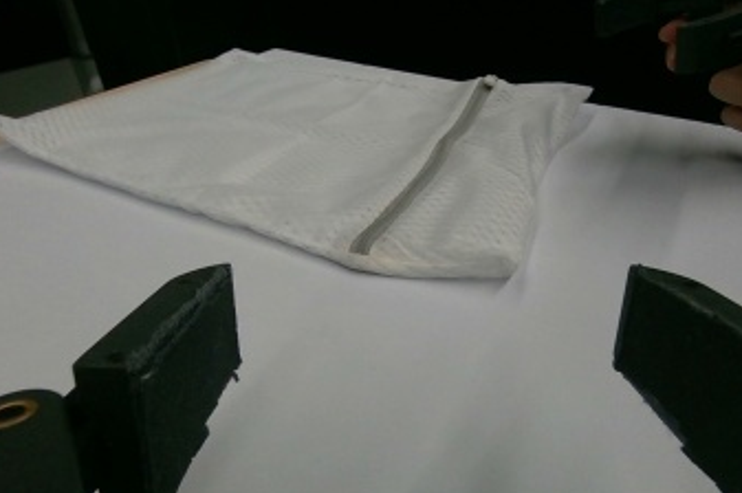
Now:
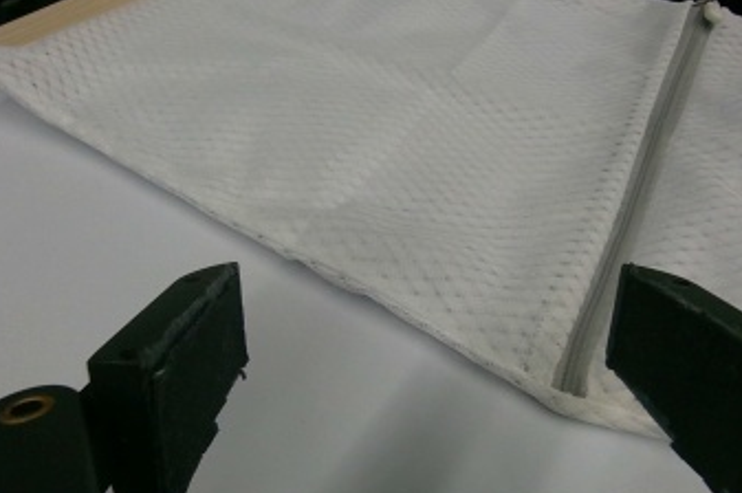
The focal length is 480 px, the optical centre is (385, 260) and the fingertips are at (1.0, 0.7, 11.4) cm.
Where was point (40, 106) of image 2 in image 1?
[26, 146]
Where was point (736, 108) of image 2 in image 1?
[498, 125]
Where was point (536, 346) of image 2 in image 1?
[342, 235]
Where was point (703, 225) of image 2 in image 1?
[462, 175]
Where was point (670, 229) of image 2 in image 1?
[443, 181]
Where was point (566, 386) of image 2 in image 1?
[359, 251]
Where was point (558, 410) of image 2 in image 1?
[352, 266]
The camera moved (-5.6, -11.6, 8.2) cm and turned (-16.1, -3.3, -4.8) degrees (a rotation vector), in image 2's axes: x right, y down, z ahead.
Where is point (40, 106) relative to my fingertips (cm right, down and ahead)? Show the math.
In image 1: (26, 146)
Lens distortion: small
Corrected for the turn = (26, 146) rotated by (16.1, 3.3, 4.8) degrees = (44, -35)
Parallax in y = -35 - 106 = -141 px
Pixels from centre = -35 - 260 = -295 px
Depth = (focal length * move down - pixels from centre * move ahead) / parallax = (480 * (-11.6) - (-295) * 8.2) / (-141) = (-5568 - (-2419)) / (-141) = -3149 / (-141) = 22.3 cm
Right of the camera ~ -16.2 cm
Down from the camera ~ -7.2 cm
Offset = (right, down, depth) - fingertips = (-16.2, -7.2, 22.3) - (1.0, 0.7, 11.4) = (-17.2, -7.9, 10.9) cm
Is that point where the fingertips would close? no
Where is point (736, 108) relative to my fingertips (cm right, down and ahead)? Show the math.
In image 1: (498, 125)
Lens distortion: small
Corrected for the turn = (498, 125) rotated by (16.1, 3.3, 4.8) degrees = (564, -28)
Parallax in x = 564 - 736 = -172 px
Pixels from centre = 564 - 385 = 179 px
Depth = (focal length * move right - pixels from centre * move ahead) / parallax = (480 * (-5.6) - 179 * 8.2) / (-172) = (-2688 - 1467.8) / (-172) = -4155.8 / (-172) = 24.2 cm
Right of the camera ~ 17.9 cm
Down from the camera ~ -7.7 cm
Offset = (right, down, depth) - fingertips = (17.9, -7.7, 24.2) - (1.0, 0.7, 11.4) = (16.9, -8.4, 12.8) cm
Is that point where the fingertips would close? no
